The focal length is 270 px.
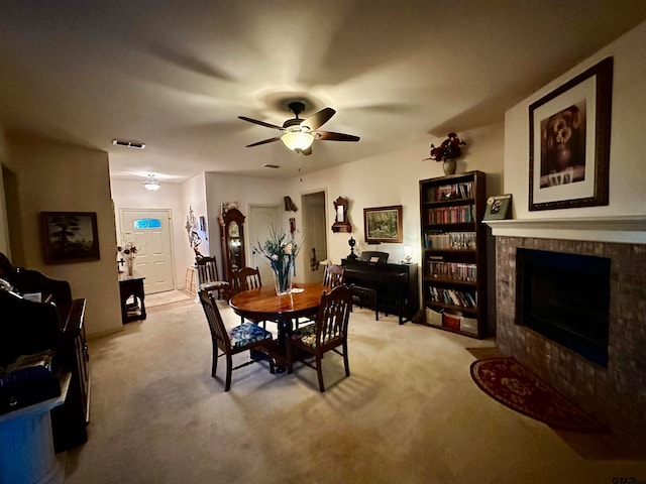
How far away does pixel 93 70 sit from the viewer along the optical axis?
73.2 inches

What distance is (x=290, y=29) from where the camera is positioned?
1558 millimetres

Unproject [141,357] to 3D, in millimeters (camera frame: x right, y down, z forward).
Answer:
(-2050, 1307, 3049)

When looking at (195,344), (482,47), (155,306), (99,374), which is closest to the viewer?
(482,47)

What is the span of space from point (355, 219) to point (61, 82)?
3869 mm

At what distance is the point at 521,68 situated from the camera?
2.05 metres

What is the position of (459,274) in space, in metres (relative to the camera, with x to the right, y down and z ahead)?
(1.74, 0.42, 3.43)

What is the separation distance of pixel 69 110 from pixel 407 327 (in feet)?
14.3

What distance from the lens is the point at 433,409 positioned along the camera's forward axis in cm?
204

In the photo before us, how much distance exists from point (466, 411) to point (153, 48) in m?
3.27

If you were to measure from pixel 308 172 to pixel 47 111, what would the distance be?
3859 millimetres

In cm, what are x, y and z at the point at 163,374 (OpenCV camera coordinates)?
(-159, 132, 267)

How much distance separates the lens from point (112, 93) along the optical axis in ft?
7.13

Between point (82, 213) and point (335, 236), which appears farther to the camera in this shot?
point (335, 236)

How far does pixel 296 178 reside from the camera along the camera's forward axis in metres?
6.00

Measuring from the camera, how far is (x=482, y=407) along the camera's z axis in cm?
204

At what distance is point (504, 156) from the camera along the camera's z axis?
10.1ft

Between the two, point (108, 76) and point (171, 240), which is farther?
point (171, 240)

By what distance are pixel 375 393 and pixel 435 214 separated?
2417 millimetres

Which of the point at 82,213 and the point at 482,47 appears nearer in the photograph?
the point at 482,47

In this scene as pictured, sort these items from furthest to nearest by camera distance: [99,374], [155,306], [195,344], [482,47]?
[155,306] → [195,344] → [99,374] → [482,47]

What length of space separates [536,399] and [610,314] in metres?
0.84

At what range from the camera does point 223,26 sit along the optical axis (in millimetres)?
1513
